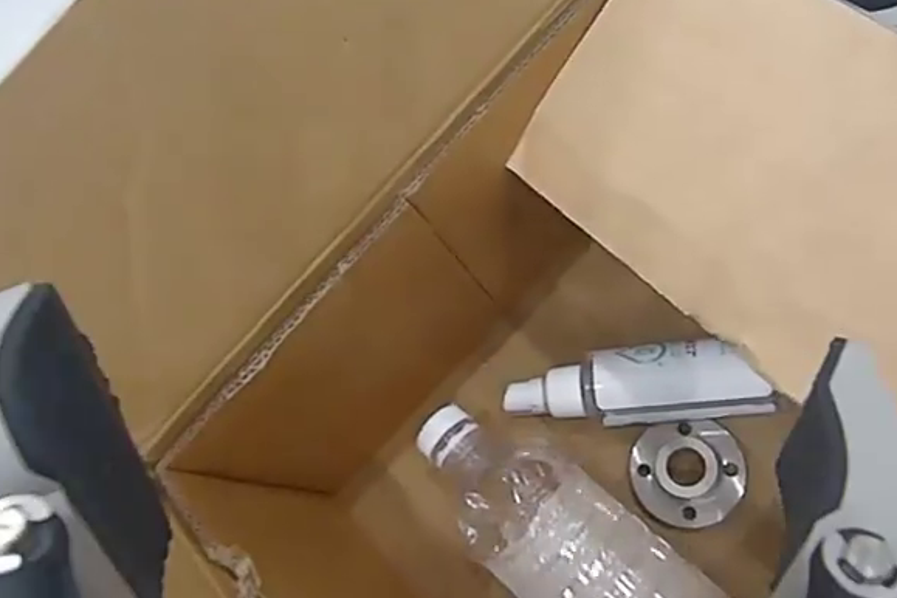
<question>In standard image coordinates, is the x value of the round metal flange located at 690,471 less than half the image width?</question>
<answer>No</answer>
<question>To reach the round metal flange from the image centre, should the gripper move away from or towards the image's right edge?</question>
<answer>Towards</answer>
<question>Sorting by position in the frame with the highest in the image listed first, which of the bottle located at 614,595 or the round metal flange comes first?</question>
<answer>The round metal flange</answer>
